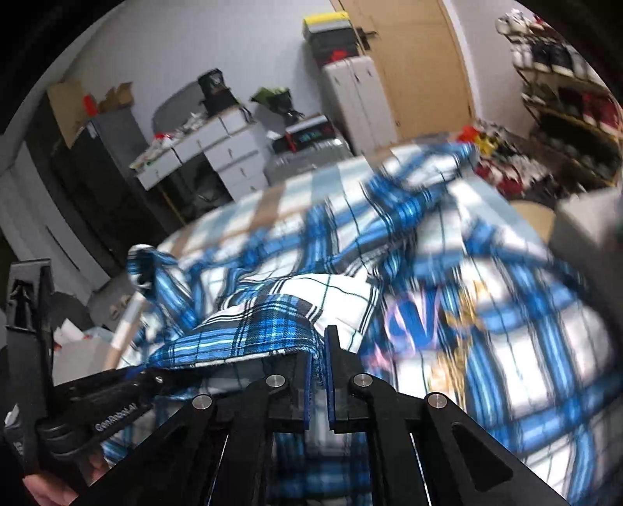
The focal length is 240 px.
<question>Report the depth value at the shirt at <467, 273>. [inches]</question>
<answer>7.4 inches</answer>
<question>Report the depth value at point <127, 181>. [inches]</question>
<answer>48.8 inches</answer>
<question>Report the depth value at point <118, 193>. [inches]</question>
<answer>50.5 inches</answer>
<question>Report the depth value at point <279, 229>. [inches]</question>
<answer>14.0 inches</answer>
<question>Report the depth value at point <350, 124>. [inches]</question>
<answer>45.4 inches</answer>
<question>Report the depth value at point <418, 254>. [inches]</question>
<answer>8.5 inches</answer>
